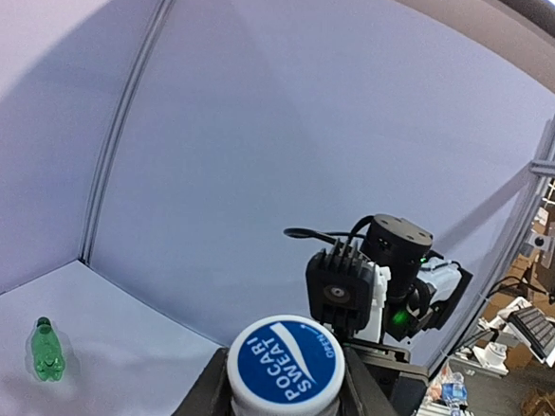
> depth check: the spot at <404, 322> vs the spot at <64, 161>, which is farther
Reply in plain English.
Between the spot at <404, 322> and the spot at <64, 161>, the more distant from the lens is the spot at <64, 161>.
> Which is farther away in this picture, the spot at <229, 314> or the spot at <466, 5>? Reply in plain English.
When the spot at <229, 314> and the spot at <466, 5> are compared by camera distance, the farther is the spot at <466, 5>.
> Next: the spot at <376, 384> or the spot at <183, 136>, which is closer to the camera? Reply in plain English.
Of the spot at <376, 384> and the spot at <183, 136>, the camera is closer to the spot at <376, 384>.
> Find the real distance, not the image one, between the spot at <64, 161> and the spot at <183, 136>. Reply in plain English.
The vector from the spot at <64, 161> to the spot at <183, 136> has a length of 298 millimeters.
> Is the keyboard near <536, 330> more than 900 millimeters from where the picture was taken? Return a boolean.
false
